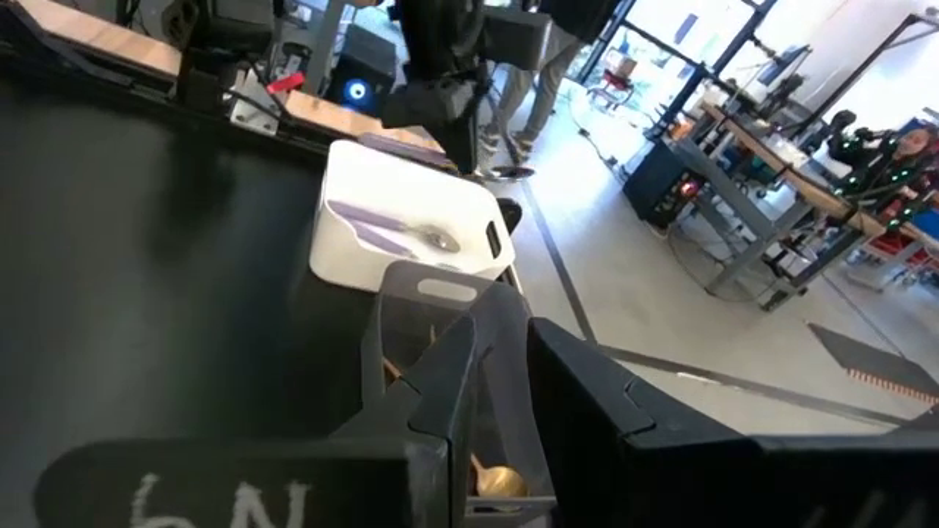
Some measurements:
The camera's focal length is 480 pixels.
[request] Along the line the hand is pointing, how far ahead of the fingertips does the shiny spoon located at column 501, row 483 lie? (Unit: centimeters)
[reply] Estimated 18.0 centimeters.
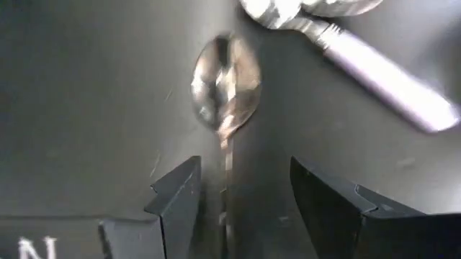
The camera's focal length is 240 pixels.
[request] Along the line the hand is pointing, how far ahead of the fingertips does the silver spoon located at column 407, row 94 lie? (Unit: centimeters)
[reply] Estimated 4.3 centimeters.
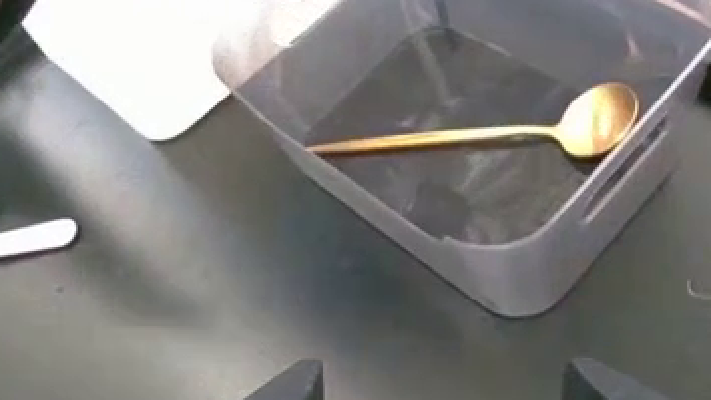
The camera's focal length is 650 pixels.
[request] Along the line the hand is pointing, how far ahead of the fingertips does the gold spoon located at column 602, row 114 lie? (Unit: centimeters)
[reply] Estimated 22.3 centimeters.
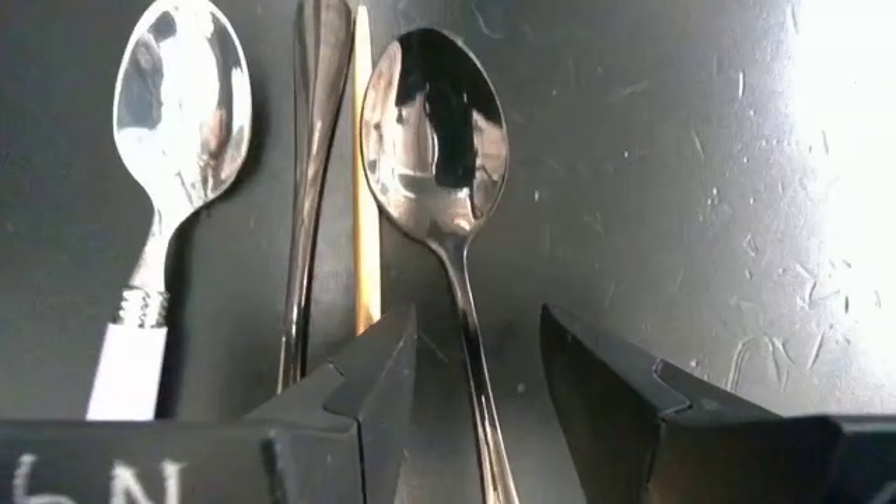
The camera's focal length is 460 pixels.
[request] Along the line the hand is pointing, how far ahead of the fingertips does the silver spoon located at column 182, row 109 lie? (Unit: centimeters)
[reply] Estimated 1.9 centimeters.
